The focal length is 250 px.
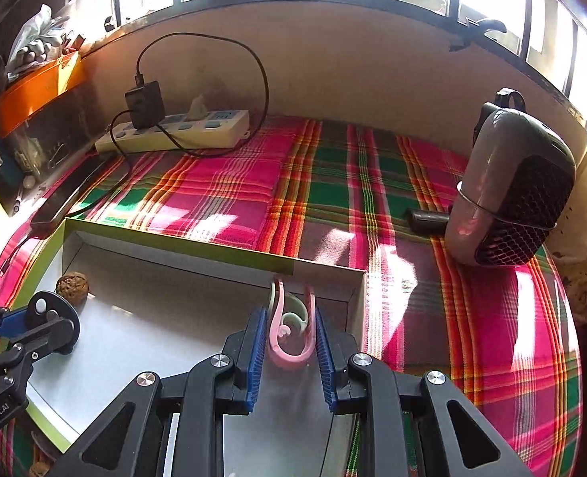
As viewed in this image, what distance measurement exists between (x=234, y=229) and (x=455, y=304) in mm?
178

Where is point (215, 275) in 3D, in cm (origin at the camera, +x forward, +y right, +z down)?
(15.0, -5.0, 2.3)

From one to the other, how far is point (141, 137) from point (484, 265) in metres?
0.41

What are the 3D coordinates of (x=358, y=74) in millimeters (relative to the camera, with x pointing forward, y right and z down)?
(286, 94, -235)

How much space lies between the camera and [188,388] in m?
0.06

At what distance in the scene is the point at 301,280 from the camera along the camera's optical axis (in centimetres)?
13.3

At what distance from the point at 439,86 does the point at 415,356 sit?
35.5cm

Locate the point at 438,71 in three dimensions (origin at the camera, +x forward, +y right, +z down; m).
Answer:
(0.244, 0.208, -0.242)

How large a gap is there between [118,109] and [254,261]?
1.614 feet

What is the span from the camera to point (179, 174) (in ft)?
0.78

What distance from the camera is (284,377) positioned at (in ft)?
0.38

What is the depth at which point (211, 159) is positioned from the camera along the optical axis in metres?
0.26

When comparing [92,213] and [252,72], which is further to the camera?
[252,72]

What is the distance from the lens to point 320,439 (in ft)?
0.30

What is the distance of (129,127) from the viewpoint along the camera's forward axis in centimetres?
30.1

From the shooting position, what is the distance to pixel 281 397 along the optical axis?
108 mm

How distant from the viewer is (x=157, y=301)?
140 mm

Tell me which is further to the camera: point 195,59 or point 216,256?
point 195,59

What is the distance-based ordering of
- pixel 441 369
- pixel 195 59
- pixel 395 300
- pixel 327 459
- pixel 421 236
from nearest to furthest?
1. pixel 327 459
2. pixel 441 369
3. pixel 395 300
4. pixel 421 236
5. pixel 195 59

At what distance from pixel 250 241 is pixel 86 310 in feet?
0.46

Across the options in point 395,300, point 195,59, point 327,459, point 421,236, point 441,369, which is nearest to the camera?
point 327,459

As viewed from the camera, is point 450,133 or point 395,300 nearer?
point 395,300

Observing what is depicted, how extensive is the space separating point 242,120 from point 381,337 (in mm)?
290
